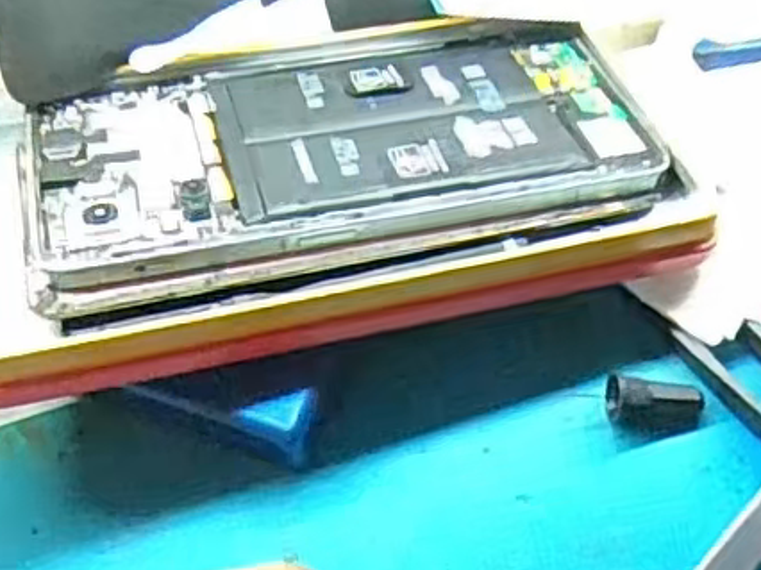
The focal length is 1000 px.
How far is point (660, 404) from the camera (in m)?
0.230
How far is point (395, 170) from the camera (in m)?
0.247
